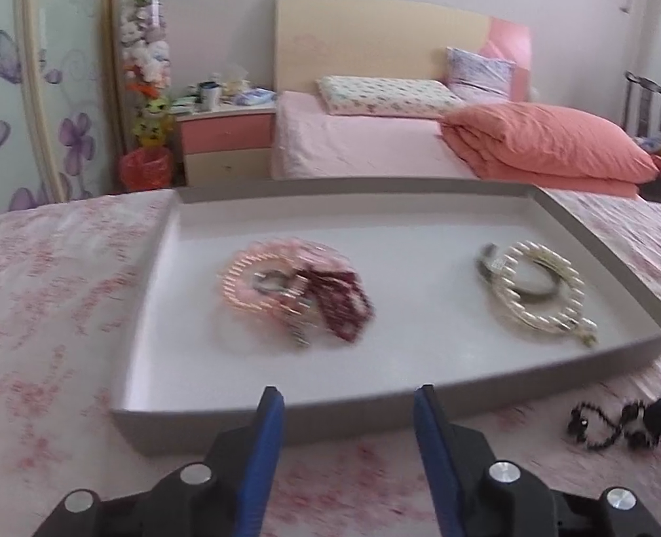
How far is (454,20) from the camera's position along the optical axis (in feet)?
6.119

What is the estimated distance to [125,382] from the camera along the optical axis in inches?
6.19

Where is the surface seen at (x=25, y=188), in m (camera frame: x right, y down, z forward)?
(-1.052, -0.298, 1.074)

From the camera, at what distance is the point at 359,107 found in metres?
1.665

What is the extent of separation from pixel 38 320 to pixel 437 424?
26.0 cm

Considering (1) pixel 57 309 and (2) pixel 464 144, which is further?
(2) pixel 464 144

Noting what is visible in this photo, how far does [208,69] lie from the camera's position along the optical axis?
1.894 m

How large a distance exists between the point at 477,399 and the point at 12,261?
0.373 m

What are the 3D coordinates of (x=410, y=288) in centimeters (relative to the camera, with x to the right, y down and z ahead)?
(5.2, 1.3, 25.9)

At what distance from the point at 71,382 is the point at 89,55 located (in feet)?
6.358

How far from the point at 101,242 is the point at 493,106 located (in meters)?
1.371

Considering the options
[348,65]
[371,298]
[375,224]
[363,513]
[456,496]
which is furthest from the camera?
[348,65]

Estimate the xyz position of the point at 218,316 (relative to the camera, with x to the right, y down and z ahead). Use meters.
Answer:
(-0.066, 0.028, 0.230)

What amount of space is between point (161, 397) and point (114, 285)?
111mm

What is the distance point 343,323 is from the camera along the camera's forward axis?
222 millimetres

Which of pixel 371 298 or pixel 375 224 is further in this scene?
pixel 375 224

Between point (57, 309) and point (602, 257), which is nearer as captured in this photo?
point (57, 309)

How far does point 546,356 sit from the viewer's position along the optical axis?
0.212m

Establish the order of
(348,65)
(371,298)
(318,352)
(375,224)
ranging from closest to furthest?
(318,352)
(371,298)
(375,224)
(348,65)

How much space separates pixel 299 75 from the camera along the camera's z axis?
193.8 centimetres

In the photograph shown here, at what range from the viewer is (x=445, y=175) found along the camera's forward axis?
1.226 m

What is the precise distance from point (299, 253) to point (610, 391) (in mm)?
220

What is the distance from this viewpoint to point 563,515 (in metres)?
0.061
